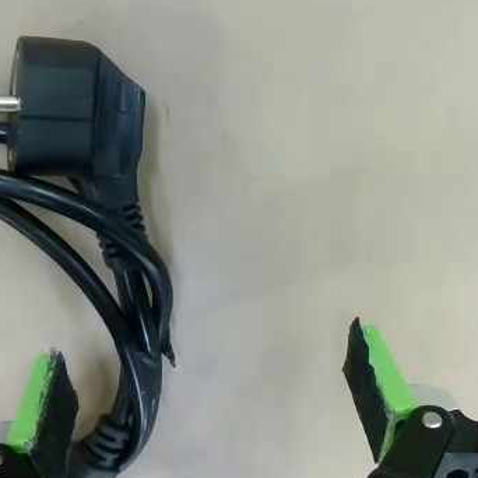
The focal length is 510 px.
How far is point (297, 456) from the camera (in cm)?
19.8
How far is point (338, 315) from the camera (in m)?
0.177
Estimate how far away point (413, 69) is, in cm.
15.1
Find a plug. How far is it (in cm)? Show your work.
Pixel: (73, 109)
Edge pixels: (20, 174), (115, 65)
Apparent span = √((115 - 20)² + (174 - 65)²) = 145 px
Real span ≈ 3.7 cm
Depth = focal length × real span / apparent span = 510 × 3.7 / 145 = 13.0 cm
